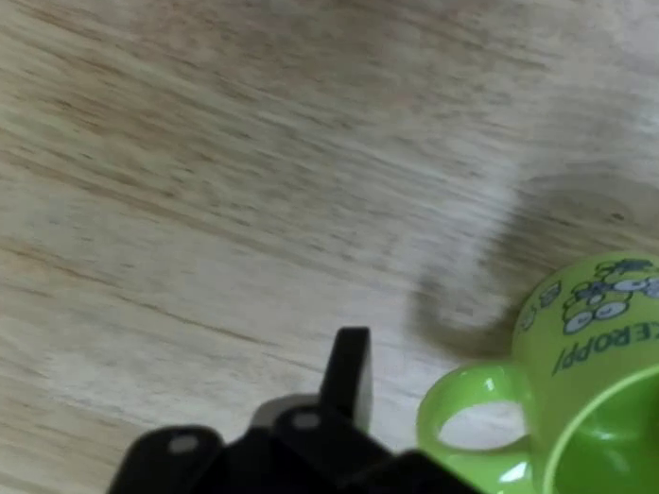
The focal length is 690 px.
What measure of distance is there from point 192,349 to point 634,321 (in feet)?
0.58

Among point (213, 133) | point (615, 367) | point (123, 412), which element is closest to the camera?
point (615, 367)

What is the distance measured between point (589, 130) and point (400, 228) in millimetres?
78

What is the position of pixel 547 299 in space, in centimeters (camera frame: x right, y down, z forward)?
(7.9, 1.9, 24.1)

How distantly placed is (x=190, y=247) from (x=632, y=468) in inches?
7.47

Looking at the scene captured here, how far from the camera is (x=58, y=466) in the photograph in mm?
318

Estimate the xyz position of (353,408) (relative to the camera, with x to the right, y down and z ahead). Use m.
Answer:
(0.004, 0.030, 0.127)

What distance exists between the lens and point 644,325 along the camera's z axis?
0.18 meters

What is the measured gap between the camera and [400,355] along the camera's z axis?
0.28 metres

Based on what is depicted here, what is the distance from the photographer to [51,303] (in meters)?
0.29

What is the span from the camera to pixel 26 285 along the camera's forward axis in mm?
294

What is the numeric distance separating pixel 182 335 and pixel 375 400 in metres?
0.08

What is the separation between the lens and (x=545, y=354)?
0.693 feet

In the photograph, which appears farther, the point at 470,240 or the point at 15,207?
the point at 15,207

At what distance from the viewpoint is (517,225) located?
0.26 meters

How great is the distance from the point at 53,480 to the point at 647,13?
307mm

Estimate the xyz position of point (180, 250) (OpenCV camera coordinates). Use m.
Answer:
(-0.056, 0.002, 0.279)

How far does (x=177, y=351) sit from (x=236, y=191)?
0.07 m

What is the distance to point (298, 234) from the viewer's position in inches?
10.63

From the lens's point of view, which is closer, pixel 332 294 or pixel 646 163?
pixel 646 163

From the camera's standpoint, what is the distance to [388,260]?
26.8cm

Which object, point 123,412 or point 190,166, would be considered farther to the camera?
point 123,412

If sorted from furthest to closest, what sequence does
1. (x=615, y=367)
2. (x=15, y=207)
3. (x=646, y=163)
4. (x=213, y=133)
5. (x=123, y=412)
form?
(x=123, y=412), (x=15, y=207), (x=213, y=133), (x=646, y=163), (x=615, y=367)
